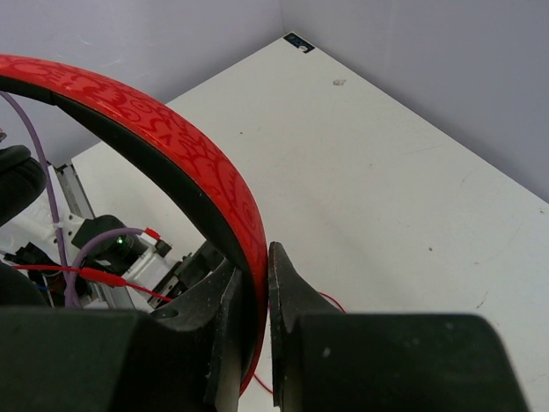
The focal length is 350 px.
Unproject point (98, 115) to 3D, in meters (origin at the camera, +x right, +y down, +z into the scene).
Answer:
(-0.049, -0.025, 0.095)

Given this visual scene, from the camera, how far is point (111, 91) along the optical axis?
102 mm

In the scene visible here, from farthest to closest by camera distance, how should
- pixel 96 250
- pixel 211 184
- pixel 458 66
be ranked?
1. pixel 458 66
2. pixel 96 250
3. pixel 211 184

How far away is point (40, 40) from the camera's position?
701mm

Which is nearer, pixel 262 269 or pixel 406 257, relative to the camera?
pixel 262 269

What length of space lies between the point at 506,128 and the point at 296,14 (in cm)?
61.0

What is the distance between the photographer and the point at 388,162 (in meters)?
0.702

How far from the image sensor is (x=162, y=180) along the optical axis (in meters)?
0.102

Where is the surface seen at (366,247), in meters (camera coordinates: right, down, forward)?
(0.164, 0.075, 0.613)

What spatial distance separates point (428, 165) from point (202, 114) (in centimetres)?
54.4

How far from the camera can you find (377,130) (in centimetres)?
75.1

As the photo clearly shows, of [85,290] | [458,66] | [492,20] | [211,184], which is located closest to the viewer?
[211,184]

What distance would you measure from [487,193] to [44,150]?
3.282 feet

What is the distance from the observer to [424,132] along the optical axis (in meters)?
0.726

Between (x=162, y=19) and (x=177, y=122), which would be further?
(x=162, y=19)

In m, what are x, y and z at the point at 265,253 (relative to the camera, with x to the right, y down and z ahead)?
(-0.003, 0.016, 0.120)

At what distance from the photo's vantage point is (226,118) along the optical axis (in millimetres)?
851

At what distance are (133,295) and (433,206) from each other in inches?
22.81

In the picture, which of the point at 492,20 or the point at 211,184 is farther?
the point at 492,20

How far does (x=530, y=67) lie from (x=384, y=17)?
0.982 feet

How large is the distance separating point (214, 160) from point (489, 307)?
574 mm

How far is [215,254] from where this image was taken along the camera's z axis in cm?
44.2

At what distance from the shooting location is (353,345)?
33 mm
